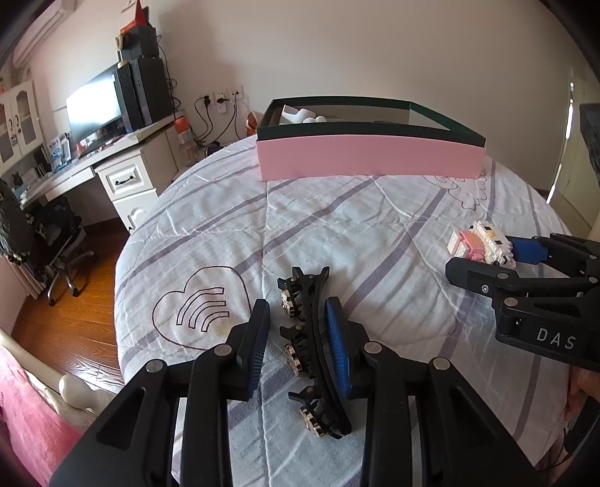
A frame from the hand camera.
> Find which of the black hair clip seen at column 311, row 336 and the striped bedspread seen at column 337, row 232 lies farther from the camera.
The striped bedspread.
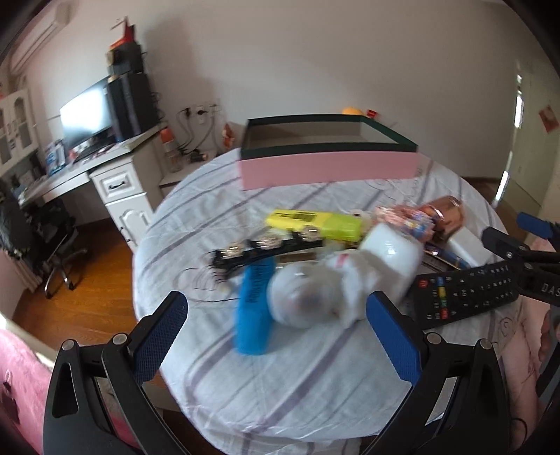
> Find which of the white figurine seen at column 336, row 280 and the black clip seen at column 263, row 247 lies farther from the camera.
The black clip.
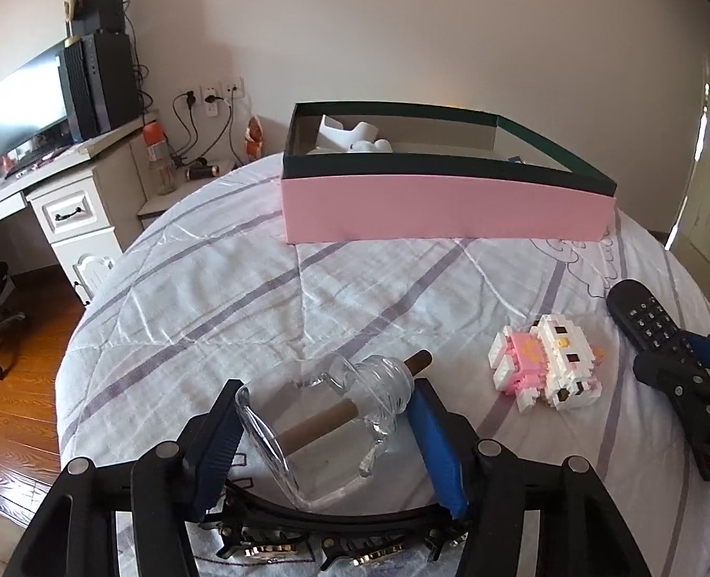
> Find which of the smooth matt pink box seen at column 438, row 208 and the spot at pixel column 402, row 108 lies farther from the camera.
The spot at pixel column 402, row 108.
